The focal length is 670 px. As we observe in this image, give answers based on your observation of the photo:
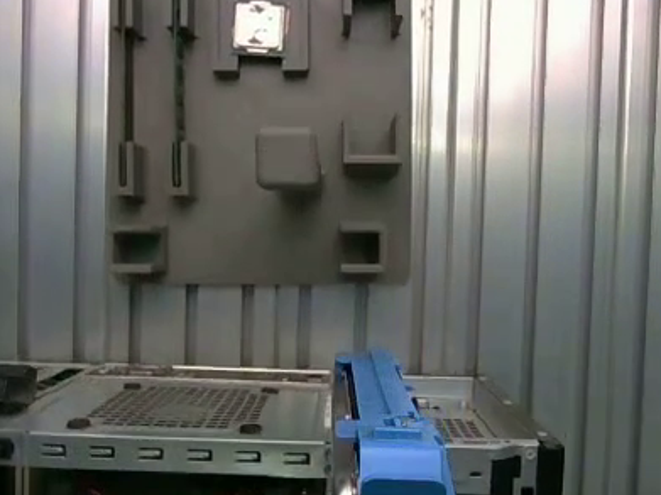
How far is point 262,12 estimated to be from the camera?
0.45 metres

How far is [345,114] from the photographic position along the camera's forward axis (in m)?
0.46

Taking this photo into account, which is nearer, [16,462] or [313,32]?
[16,462]

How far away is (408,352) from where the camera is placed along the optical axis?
47.1cm

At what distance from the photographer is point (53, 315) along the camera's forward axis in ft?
1.56

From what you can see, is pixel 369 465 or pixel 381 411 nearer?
pixel 369 465

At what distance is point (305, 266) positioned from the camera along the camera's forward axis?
1.526 ft

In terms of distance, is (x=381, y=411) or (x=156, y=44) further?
(x=156, y=44)

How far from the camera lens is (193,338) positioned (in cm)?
47.3

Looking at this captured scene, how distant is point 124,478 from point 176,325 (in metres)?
0.11

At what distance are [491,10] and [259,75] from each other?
0.17m

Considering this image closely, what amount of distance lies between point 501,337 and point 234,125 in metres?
0.24

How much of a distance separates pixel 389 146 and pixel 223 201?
0.392 feet

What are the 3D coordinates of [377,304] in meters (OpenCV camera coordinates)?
(0.034, 0.041, 0.471)

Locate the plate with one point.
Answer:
[259,129]

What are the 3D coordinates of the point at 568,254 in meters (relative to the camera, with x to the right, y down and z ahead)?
(0.169, 0.005, 0.468)

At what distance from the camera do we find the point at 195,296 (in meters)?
0.47

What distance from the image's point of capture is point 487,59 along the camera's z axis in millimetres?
470
